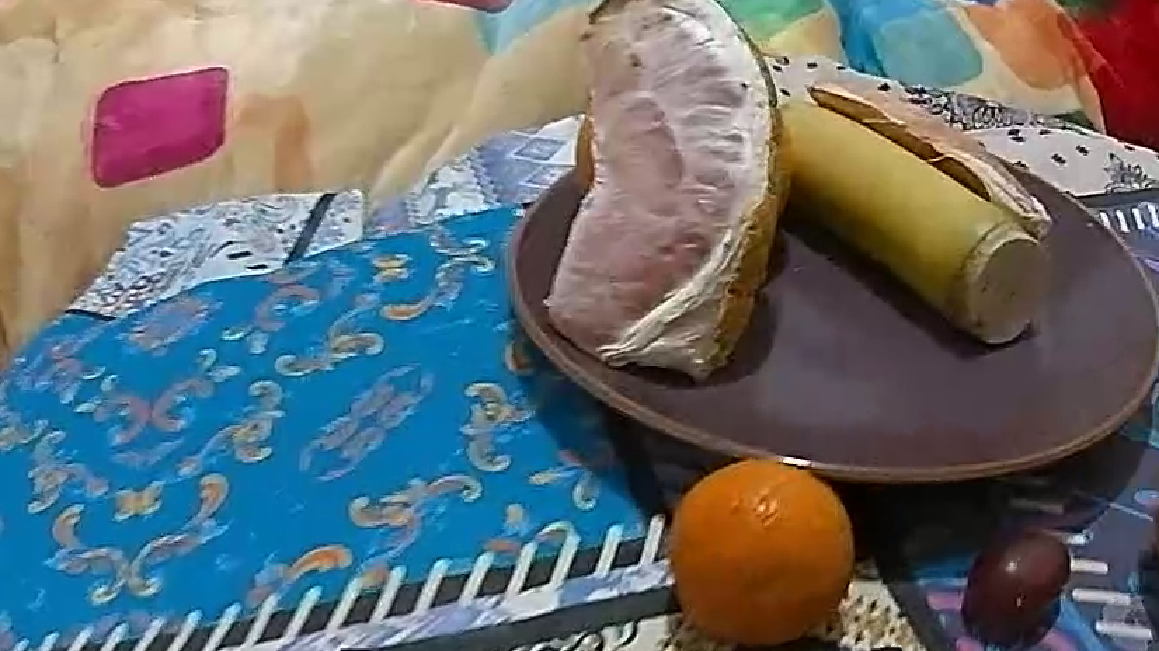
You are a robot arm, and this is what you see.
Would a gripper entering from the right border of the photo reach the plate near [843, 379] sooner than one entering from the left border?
Yes

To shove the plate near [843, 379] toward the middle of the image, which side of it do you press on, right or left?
Right

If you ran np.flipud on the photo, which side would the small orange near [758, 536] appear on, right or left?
Right

